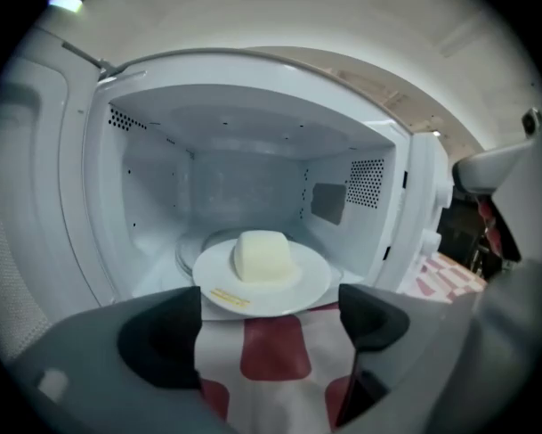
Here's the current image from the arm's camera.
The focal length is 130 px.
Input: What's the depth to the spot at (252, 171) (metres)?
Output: Maybe 0.332 metres.
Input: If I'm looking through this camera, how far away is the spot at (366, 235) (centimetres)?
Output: Somewhere near 16.2 centimetres.
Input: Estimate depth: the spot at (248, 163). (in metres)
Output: The depth is 0.323 metres.
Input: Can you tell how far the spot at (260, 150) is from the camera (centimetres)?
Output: 28.6 centimetres or so.
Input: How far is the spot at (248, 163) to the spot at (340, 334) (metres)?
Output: Straight line: 0.368 metres.
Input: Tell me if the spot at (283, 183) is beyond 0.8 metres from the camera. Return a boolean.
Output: False
